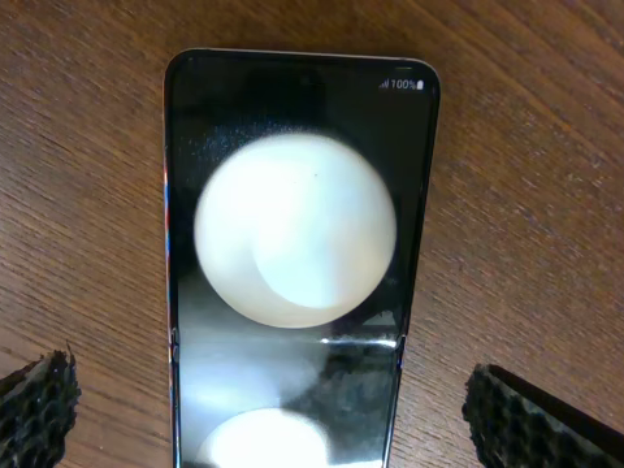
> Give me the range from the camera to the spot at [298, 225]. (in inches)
About 4.7 in
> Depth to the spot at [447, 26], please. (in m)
About 0.120 m
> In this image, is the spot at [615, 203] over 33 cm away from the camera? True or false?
False
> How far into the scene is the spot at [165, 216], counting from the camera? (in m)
About 0.125 m
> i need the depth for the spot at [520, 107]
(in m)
About 0.128 m
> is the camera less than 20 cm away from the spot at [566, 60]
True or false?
True
